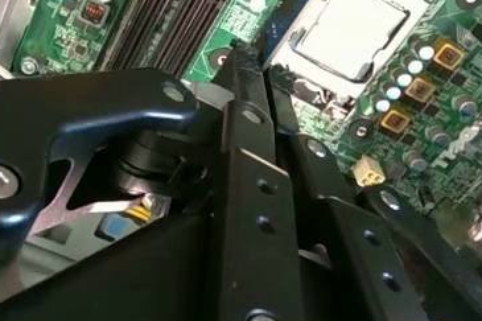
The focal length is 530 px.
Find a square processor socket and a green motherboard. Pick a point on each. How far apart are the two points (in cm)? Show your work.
Square processor socket: at (365, 9), depth ≈ 21.1 cm
Green motherboard: at (470, 119), depth ≈ 24.3 cm
Gap in the image plane ≈ 7.4 cm
Depth gap = 24.3 - 21.1 = 3.2 cm
Total distance = √(gap in the image plane² + depth gap²) = √(7.4² + 3.2²) = 8.1 cm
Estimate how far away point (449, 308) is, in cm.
10.0
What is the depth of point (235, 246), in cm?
7.5
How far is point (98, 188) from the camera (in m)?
0.11
